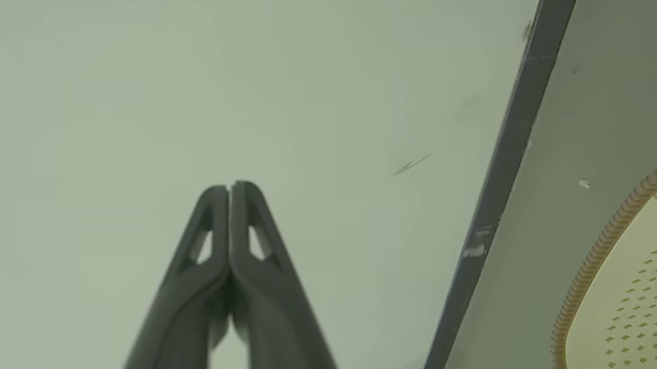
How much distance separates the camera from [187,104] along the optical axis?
0.564m

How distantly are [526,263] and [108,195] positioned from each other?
0.558 metres

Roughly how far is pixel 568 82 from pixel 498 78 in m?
0.106

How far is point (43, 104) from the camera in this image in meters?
0.490

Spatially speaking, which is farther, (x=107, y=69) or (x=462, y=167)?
(x=462, y=167)

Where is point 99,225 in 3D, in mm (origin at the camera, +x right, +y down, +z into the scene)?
(-295, 54, 605)

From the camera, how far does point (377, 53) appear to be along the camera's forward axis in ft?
2.041

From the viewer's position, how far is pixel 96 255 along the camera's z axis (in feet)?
2.062

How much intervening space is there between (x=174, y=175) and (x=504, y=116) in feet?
1.466

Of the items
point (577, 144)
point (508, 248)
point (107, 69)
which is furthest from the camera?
point (508, 248)

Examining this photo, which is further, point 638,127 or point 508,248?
point 508,248

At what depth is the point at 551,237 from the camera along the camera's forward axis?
683 millimetres

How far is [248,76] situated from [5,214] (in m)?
0.347

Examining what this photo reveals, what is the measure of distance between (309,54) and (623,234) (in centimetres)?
34.3

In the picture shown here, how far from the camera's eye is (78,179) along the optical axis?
1.848 ft

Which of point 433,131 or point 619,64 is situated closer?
point 619,64

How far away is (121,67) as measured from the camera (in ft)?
1.646

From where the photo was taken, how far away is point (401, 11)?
23.54 inches

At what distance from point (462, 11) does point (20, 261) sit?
2.094 feet

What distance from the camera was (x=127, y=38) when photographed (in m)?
0.486

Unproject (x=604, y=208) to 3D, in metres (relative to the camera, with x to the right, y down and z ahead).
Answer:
(0.286, 0.025, 0.600)

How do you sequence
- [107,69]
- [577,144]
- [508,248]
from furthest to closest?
1. [508,248]
2. [577,144]
3. [107,69]

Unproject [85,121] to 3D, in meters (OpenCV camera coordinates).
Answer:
(-0.274, -0.074, 0.523)
